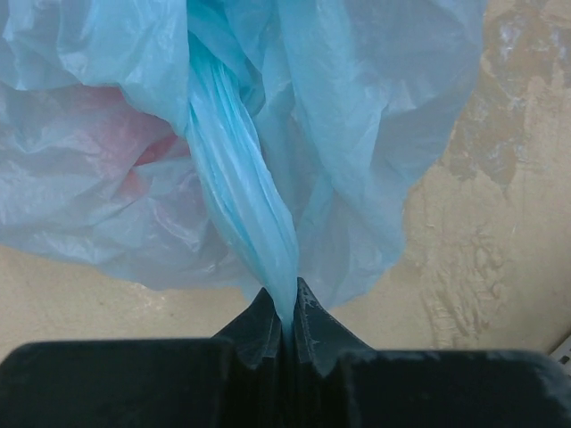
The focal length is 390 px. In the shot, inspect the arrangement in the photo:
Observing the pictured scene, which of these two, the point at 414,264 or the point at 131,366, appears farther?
the point at 414,264

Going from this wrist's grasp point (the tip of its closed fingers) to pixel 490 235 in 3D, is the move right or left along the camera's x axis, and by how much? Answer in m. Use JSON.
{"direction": "right", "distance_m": 0.134}

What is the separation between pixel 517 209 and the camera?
25.2 cm

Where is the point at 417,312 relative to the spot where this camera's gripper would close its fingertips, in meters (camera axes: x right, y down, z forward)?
(0.087, 0.037, 0.107)

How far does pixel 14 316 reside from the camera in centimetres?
22.8

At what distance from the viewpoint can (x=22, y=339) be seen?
0.231m

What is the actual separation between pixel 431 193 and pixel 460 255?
0.156 feet

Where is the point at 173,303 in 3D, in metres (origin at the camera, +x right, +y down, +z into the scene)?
(-0.068, 0.055, 0.237)

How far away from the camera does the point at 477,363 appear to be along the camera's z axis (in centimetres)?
3.2

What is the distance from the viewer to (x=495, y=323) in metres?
0.262

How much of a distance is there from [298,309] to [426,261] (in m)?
0.170

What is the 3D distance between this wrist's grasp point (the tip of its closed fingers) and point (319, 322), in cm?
5.3

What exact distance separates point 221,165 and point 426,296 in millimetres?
193

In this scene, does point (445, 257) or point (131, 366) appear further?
point (445, 257)

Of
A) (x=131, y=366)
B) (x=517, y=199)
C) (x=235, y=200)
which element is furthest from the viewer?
(x=517, y=199)

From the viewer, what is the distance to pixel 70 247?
0.157 meters

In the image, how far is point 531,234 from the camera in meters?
0.255

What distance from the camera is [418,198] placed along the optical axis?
9.58 inches

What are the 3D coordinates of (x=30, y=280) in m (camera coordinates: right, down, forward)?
(-0.149, 0.039, 0.226)

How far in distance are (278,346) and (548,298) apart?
26.2 centimetres

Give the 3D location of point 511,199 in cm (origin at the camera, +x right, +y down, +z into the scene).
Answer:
(14.9, -1.0, 25.0)

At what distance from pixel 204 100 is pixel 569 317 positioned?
29.3cm

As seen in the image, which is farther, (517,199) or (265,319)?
(517,199)

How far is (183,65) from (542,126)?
9.49 inches

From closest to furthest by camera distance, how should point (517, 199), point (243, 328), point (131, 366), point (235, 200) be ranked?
point (131, 366), point (243, 328), point (235, 200), point (517, 199)

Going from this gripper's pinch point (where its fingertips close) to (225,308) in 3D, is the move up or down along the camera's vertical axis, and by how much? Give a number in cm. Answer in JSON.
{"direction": "down", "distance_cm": 3.0}

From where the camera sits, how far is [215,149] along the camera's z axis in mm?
112
